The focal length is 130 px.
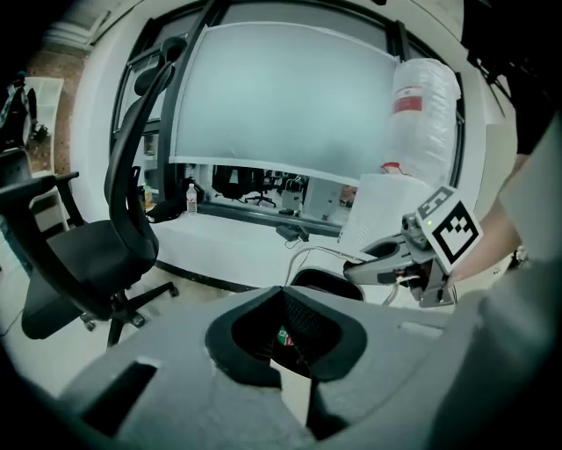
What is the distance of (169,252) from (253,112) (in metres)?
1.069

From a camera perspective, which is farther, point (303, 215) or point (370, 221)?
point (303, 215)

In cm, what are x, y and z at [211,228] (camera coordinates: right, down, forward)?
(-43.2, 3.4, 75.7)

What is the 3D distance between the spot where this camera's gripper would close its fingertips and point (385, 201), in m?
0.386

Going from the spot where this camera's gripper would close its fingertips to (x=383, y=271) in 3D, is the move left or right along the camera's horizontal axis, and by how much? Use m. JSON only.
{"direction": "right", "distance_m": 0.122}

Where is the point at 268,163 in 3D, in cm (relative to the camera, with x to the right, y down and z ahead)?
(-9.0, -39.6, 83.5)

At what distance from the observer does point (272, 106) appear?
27.35 inches

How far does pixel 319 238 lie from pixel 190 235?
0.793 meters

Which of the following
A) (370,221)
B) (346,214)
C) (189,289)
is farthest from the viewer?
(346,214)

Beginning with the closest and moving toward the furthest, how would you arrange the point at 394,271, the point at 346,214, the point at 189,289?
the point at 394,271 → the point at 189,289 → the point at 346,214

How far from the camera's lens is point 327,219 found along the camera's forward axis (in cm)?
107.6

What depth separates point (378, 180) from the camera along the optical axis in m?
0.370

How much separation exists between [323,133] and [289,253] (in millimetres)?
785

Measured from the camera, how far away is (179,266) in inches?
29.34

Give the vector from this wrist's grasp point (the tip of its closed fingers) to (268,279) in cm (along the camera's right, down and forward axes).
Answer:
(-8.7, 27.8, 63.0)

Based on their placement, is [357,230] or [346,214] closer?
[357,230]

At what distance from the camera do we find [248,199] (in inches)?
39.76

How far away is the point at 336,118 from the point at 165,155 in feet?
4.034

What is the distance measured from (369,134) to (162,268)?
1.790 meters

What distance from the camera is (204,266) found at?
72.8cm

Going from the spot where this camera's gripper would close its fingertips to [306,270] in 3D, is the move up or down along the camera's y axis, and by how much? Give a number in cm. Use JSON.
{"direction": "down", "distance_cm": 8.6}

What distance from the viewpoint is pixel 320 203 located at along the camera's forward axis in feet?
3.352

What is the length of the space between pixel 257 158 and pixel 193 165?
0.535 m

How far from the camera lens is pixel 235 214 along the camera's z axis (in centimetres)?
93.2

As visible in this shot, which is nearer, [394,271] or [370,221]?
[394,271]

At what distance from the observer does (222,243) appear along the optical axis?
0.658 m

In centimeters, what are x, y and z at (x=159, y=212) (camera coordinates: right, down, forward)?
(-82.1, -6.9, 70.4)
